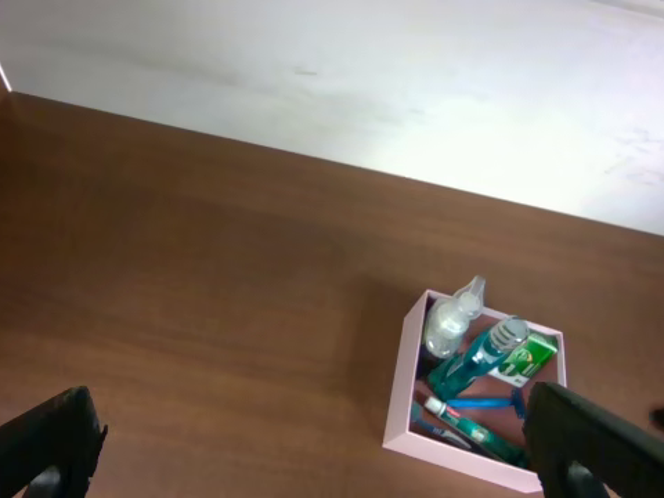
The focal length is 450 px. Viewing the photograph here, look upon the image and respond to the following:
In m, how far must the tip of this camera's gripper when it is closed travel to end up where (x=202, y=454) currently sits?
0.500

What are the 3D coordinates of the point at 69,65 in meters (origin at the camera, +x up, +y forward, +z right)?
(0.302, 0.722, -0.432)

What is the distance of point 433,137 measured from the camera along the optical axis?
762mm

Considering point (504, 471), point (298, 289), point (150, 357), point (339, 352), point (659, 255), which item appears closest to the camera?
point (504, 471)

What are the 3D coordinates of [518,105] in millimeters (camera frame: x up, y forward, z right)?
(220, 694, 285)

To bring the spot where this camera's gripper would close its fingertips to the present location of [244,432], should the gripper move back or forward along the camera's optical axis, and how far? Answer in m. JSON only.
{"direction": "forward", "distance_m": 0.451}

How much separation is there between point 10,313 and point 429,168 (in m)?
0.686

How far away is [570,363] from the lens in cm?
69.2

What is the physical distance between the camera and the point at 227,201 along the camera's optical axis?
2.411 feet

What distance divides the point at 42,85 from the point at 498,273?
2.784 ft

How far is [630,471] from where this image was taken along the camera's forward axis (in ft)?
0.220

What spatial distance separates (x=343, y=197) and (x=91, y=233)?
406 millimetres

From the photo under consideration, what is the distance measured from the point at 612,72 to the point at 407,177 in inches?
13.66

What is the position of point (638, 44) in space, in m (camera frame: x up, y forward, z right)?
(0.269, 0.599, 0.404)

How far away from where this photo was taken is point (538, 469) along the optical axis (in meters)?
0.093

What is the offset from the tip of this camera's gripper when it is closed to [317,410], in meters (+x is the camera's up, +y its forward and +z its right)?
(-0.174, 0.484, -0.015)

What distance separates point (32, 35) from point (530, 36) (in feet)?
2.432

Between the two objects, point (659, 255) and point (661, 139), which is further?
point (659, 255)

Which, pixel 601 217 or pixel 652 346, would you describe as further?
pixel 601 217

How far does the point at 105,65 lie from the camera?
71.4 centimetres

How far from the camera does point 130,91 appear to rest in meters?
0.753

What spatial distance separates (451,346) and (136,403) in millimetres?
390

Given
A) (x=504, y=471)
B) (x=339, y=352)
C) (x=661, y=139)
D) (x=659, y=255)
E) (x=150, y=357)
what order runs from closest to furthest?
(x=504, y=471)
(x=150, y=357)
(x=339, y=352)
(x=661, y=139)
(x=659, y=255)

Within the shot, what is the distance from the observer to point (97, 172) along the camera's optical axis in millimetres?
716

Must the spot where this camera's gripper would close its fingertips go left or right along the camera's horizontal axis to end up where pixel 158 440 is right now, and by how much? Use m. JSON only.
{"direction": "left", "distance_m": 0.202}

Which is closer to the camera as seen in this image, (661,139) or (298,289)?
(298,289)

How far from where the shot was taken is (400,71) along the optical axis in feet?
2.189
